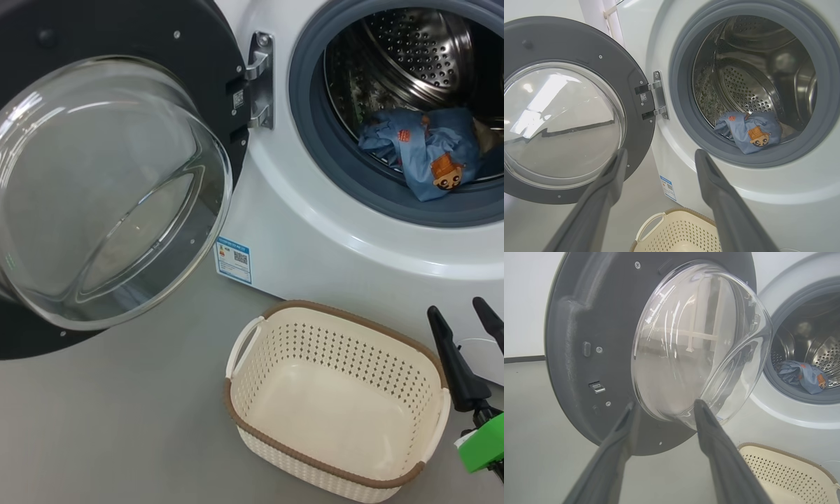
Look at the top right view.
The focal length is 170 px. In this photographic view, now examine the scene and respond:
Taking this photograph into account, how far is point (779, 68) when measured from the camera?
1.786 feet

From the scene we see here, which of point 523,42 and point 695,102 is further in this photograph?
point 695,102

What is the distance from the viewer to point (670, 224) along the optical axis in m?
0.490

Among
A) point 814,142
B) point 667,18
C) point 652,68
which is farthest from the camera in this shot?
point 652,68

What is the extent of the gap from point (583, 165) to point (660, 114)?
0.244 metres

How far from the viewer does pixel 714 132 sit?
0.467 metres

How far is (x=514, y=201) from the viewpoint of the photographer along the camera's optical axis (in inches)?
32.89

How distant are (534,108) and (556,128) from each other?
0.187ft

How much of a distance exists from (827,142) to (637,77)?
0.374m

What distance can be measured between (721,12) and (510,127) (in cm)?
44.1

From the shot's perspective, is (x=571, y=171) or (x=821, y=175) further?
(x=571, y=171)

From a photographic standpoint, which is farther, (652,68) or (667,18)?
(652,68)

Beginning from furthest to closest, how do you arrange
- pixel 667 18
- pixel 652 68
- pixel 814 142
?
pixel 652 68
pixel 667 18
pixel 814 142

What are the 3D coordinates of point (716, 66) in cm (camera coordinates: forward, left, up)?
(63.1, -15.8, 21.3)

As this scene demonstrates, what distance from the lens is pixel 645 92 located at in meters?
0.433

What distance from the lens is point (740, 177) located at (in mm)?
410

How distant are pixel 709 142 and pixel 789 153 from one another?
0.561 feet

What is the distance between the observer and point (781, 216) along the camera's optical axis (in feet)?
1.168

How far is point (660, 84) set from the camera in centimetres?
44.6

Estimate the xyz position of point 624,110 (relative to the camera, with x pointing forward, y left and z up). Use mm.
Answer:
(415, 118, 38)

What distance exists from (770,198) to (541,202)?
1.725 feet

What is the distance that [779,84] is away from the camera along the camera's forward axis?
1.854ft

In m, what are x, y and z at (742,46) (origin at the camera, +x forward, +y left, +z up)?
(0.562, -0.223, 0.251)
